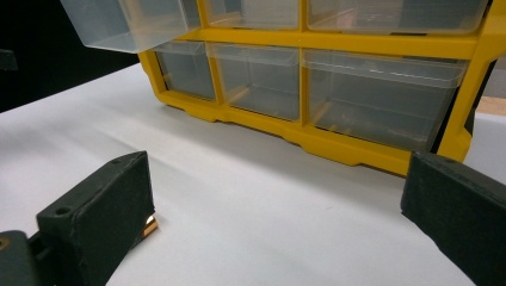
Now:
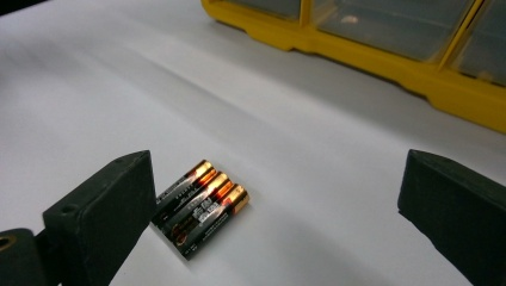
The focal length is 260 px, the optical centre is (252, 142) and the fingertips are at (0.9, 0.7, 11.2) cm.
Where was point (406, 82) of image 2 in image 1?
[285, 136]
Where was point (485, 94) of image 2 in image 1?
[330, 140]
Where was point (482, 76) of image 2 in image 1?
[332, 129]
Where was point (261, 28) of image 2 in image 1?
[195, 107]
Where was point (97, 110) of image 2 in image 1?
[60, 175]
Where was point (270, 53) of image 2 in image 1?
[201, 124]
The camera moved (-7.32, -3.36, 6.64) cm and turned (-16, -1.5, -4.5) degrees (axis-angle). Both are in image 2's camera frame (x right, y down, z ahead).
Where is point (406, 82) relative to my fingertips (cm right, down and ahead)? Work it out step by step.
Match in image 1: (285, 136)
Lens distortion: small
Corrected for the turn = (285, 136) rotated by (16, 1.5, 4.5) degrees = (297, 64)
Disparity in x = 297 - 406 = -109 px
Pixels from centre = 297 - 252 = 45 px
Depth = (focal length * move right - pixels from centre * move ahead) / disparity = (260 * (-7.32) - 45 * 6.64) / (-109) = (-1903.2 - 298.8) / (-109) = -2202 / (-109) = 20.2 cm
Right of the camera = (x - centre x) * depth / focal length = (406 - 252) * 20.2 / 260 = 12.0 cm
Down from the camera = (y - centre y) * depth / focal length = (82 - 142) * 20.2 / 260 = -4.7 cm
Offset = (right, down, depth) - fingertips = (12.0, -4.7, 20.2) - (0.9, 0.7, 11.2) = (11.1, -5.4, 9.0) cm
Between the fingers? no
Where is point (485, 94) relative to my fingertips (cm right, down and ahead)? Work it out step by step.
Match in image 1: (330, 140)
Lens distortion: small
Corrected for the turn = (330, 140) rotated by (16, 1.5, 4.5) degrees = (344, 72)
Disparity in x = 344 - 485 = -141 px
Pixels from centre = 344 - 252 = 92 px
Depth = (focal length * move right - pixels from centre * move ahead) / disparity = (260 * (-7.32) - 92 * 6.64) / (-141) = (-1903.2 - 610.88) / (-141) = -2514.08 / (-141) = 17.8 cm
Right of the camera = (x - centre x) * depth / focal length = (485 - 252) * 17.8 / 260 = 16.0 cm
Down from the camera = (y - centre y) * depth / focal length = (94 - 142) * 17.8 / 260 = -3.3 cm
Offset = (right, down, depth) - fingertips = (16.0, -3.3, 17.8) - (0.9, 0.7, 11.2) = (15.1, -4.0, 6.6) cm
Between the fingers? no
